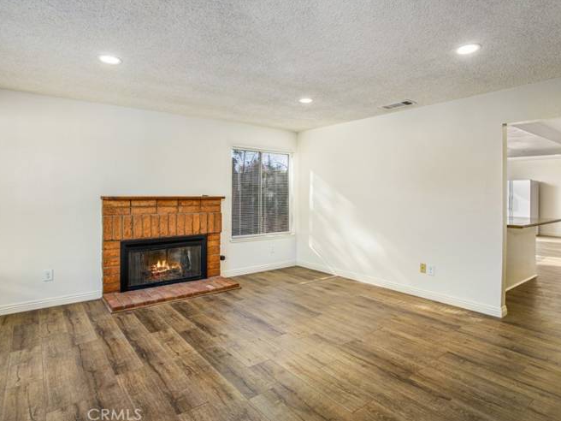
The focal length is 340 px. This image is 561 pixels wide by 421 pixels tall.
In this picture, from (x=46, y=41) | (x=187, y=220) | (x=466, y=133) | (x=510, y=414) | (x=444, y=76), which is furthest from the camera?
(x=187, y=220)

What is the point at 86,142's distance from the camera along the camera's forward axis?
424cm

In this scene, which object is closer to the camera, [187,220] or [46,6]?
[46,6]

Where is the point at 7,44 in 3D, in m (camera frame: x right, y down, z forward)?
(-2.03, -1.23, 2.63)

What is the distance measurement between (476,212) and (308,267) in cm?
303

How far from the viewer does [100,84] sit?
140 inches

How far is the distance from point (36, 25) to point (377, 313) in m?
3.85

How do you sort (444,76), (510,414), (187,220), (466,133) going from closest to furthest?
(510,414) < (444,76) < (466,133) < (187,220)

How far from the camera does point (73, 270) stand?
4.23 metres

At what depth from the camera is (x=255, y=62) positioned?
2858 millimetres

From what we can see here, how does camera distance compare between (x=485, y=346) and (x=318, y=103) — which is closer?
(x=485, y=346)

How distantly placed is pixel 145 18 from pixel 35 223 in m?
2.95

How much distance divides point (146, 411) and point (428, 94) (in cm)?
383

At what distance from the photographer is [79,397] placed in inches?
89.7

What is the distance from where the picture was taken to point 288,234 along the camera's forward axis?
6184 mm

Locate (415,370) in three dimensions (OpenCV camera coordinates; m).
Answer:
(1.02, 1.20, 2.53)

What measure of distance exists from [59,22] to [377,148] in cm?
383

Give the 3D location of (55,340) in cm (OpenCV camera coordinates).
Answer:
(-201, 117, 315)

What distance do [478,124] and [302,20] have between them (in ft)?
8.54

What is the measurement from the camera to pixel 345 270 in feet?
17.6

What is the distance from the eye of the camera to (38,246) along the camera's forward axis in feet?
13.1

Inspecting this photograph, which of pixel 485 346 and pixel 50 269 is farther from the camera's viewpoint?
pixel 50 269

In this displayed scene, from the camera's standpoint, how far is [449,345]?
9.63ft
